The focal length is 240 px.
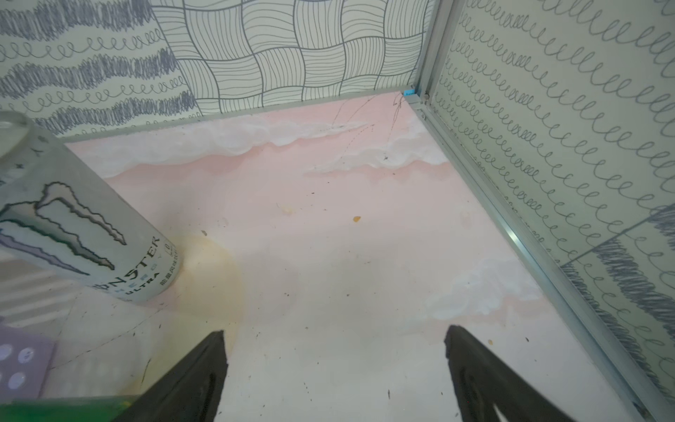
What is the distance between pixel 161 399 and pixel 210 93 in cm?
40.3

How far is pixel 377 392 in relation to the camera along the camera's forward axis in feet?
0.584

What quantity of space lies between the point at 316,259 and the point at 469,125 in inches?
12.76

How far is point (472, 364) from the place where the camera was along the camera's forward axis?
7.6 cm

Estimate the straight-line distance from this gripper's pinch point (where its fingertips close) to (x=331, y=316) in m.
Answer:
0.120

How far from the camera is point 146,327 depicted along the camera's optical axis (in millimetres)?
202

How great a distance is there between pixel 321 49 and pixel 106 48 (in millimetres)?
281

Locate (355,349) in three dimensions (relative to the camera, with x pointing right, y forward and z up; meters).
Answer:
(0.017, 0.194, -0.109)

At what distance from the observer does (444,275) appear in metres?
0.228

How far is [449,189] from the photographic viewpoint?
28.8cm

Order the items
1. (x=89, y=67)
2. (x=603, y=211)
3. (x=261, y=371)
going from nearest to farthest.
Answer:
(x=261, y=371)
(x=603, y=211)
(x=89, y=67)

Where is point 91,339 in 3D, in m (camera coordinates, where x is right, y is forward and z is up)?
(-0.202, 0.197, -0.103)

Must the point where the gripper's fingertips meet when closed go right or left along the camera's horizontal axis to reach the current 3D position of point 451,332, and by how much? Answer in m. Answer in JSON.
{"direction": "right", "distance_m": 0.044}

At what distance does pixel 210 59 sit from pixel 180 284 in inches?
11.39

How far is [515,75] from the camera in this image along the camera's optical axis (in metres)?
0.290

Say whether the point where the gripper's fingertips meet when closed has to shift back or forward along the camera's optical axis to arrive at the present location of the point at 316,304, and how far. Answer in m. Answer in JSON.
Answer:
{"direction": "forward", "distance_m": 0.118}

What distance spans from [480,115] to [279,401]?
0.410 m

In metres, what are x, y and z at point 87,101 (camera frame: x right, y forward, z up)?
(-0.353, 0.336, 0.139)

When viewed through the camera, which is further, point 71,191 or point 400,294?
point 400,294

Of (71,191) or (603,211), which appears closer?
(71,191)

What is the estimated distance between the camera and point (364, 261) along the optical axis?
0.237 m

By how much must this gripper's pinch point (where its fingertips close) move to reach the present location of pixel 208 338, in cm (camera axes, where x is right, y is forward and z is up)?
(-4.7, -0.8, 0.5)

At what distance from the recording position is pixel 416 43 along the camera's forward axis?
39.9 centimetres

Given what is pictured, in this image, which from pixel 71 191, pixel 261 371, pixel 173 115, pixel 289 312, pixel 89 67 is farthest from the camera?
pixel 173 115

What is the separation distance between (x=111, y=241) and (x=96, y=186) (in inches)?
1.37

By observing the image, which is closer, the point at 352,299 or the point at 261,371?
the point at 261,371

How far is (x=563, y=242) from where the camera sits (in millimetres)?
274
